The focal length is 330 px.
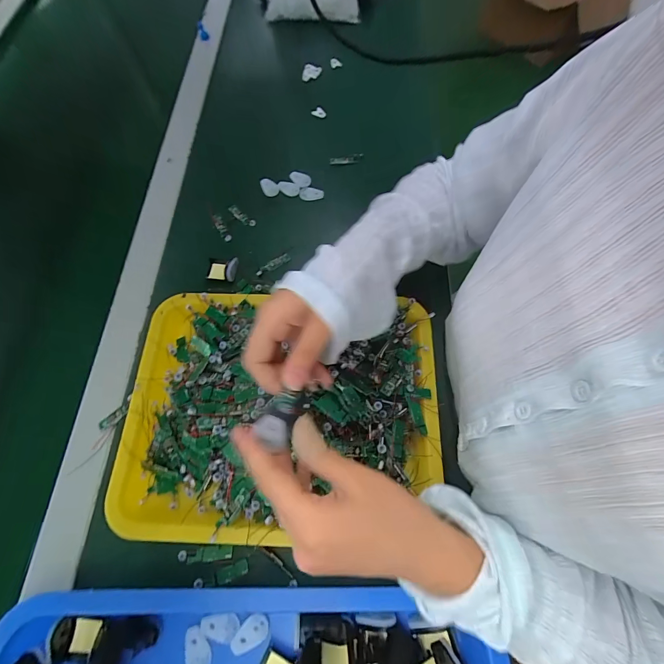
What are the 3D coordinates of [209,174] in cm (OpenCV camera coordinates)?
(-17.6, -22.6, 47.4)

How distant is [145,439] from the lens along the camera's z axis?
1.160 feet

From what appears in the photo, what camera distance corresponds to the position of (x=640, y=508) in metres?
0.163

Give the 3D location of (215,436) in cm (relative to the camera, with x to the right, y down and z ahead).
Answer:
(-11.7, 10.5, 33.3)

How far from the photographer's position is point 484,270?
0.883ft

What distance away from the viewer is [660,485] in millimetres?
156

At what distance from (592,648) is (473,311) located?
226 mm

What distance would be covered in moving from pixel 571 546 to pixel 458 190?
0.932ft

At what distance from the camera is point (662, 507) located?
0.156 metres

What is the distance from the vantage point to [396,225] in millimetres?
277

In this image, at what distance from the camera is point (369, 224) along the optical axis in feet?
0.885

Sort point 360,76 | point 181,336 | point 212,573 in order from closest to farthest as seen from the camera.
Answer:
point 212,573
point 181,336
point 360,76

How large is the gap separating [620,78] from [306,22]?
769mm

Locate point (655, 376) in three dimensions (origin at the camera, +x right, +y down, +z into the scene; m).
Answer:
(0.148, 0.020, 0.150)

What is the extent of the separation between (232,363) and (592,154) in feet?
1.115

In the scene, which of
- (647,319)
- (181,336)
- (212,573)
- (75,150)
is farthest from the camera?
(75,150)

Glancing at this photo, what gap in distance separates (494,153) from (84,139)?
1235 millimetres

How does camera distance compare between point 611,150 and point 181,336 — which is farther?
point 181,336

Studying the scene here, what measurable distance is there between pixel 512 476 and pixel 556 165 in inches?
8.26

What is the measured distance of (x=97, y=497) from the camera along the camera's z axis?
355 millimetres

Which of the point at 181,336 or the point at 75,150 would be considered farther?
the point at 75,150

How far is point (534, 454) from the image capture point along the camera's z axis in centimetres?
20.7

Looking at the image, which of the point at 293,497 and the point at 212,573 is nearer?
the point at 293,497
